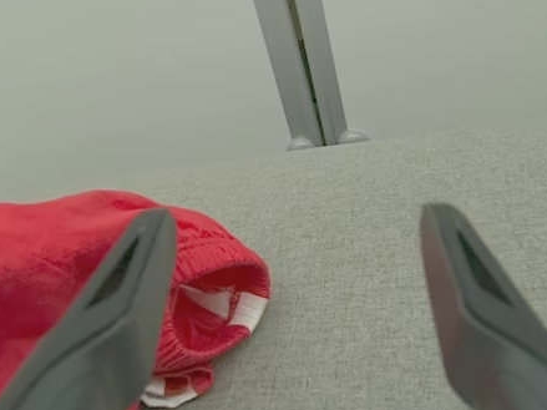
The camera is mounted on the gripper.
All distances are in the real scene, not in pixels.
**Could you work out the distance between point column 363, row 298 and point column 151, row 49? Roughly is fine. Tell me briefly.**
roughly 57 centimeters

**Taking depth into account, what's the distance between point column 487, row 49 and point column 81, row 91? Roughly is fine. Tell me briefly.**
Approximately 53 centimeters.

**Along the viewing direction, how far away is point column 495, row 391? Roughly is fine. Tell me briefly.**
8 centimeters, roughly.

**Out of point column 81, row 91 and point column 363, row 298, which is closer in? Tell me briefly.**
The closer one is point column 363, row 298.

